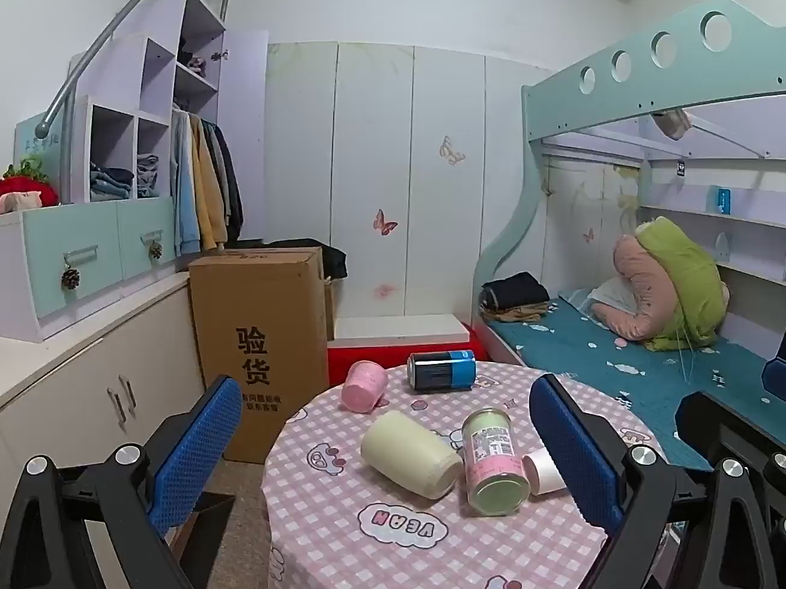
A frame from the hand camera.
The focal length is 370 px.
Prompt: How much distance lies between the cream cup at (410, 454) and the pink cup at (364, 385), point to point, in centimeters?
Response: Around 18.9 cm

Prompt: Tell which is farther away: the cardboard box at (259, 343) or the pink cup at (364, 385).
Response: The cardboard box

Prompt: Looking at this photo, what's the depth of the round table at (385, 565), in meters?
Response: Around 0.276 m

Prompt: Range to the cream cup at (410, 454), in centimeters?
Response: Around 37.6 cm

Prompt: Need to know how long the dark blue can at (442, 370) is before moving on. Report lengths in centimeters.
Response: Around 11.8 cm

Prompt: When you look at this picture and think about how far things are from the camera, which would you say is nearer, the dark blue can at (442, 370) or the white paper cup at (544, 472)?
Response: The white paper cup

